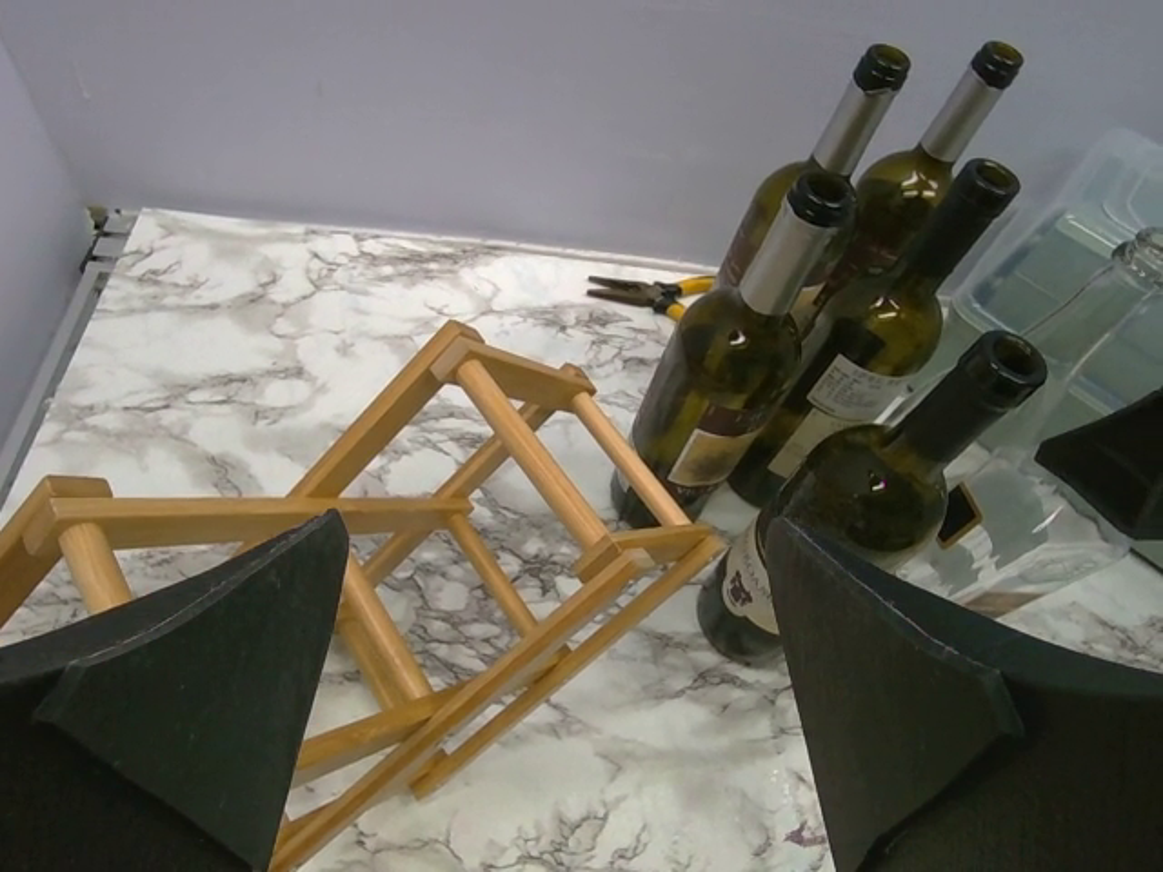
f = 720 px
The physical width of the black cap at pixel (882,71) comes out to 2.7 centimetres.
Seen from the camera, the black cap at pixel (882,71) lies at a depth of 40.0 centimetres.
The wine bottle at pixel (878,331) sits 41.5 centimetres from the camera.
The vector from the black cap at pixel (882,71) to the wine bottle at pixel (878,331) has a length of 14.6 centimetres.
